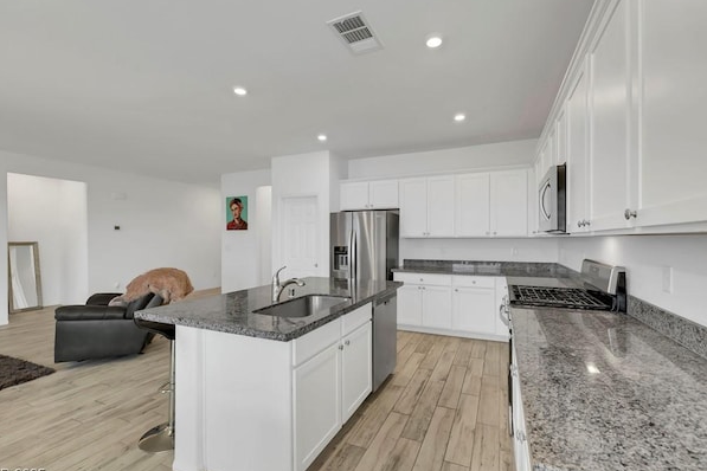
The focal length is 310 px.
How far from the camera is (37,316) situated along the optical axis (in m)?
5.28

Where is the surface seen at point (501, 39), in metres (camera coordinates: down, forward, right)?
(-1.36, 2.14, 1.03)

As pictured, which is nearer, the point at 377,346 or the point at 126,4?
the point at 126,4

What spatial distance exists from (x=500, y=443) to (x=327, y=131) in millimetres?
3598

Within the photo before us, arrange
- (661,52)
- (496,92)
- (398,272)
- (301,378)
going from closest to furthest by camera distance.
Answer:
(661,52), (301,378), (496,92), (398,272)

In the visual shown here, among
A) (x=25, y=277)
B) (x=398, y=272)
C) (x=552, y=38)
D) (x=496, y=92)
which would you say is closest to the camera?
(x=552, y=38)

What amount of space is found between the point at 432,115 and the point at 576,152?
1.95m

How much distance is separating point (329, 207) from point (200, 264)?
494cm

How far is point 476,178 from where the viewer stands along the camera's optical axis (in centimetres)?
422

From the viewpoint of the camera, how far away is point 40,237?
5985 mm

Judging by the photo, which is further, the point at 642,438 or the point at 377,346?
the point at 377,346

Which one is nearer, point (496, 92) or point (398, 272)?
point (496, 92)

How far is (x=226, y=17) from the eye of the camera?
1.93 metres

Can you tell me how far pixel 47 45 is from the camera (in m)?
2.22

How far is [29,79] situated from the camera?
270cm

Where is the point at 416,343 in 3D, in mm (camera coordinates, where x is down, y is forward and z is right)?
(1372, 3922, 799)

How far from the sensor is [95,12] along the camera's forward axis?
6.24 feet

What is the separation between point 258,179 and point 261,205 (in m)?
0.68

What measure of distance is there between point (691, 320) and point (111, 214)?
25.6 feet

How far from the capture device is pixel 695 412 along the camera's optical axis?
2.46 feet

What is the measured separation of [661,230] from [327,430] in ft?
6.09

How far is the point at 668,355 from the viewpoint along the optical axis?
1.12 metres

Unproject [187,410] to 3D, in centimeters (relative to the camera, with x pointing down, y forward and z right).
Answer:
(98, 175, -93)
